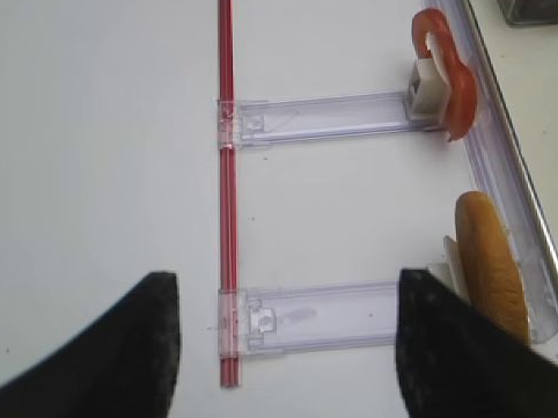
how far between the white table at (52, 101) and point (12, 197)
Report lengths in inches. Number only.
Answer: 3.2
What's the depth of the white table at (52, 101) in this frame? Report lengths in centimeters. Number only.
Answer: 41.8
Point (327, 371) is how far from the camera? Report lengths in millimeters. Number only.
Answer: 318
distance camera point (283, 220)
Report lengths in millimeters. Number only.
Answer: 362
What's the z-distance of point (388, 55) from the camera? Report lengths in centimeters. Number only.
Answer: 42.0
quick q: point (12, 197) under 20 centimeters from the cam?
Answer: No
